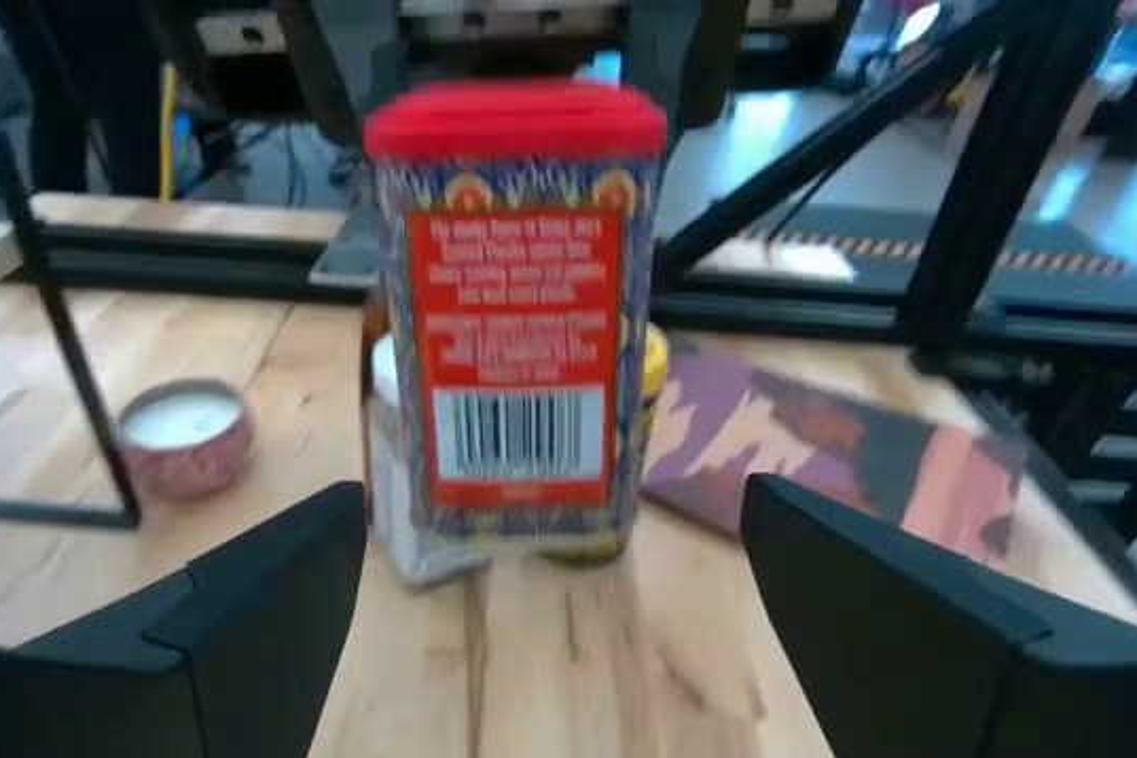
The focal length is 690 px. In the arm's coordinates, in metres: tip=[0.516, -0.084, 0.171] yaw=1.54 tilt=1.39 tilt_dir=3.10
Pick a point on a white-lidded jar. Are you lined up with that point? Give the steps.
White-lidded jar: pixel (435, 570)
Where the gripper would land if lowered straight down: below the image
Gap right in the image ~ -0.033 m
Gap up in the image ~ 0.129 m
Image right, in the arm's axes = (cos(yaw), sin(yaw)) = (cos(1.54), sin(1.54)) = (0.031, 1.000)
Image up, in the arm's axes = (-sin(yaw), cos(yaw)) = (-1.000, 0.031)
Move = gap right * image right + gap up * image up = -0.033 * (0.031, 1.000) + 0.129 * (-1.000, 0.031) = (-0.130, -0.029) m
New position = tip + move = (0.516, -0.084) + (-0.130, -0.029) = (0.386, -0.113) m
Length of the move = sqrt((-0.130)**2 + (-0.029)**2) = 0.133 m
Lined up (within 0.02 m)? 0.133 >= 0.02, so no
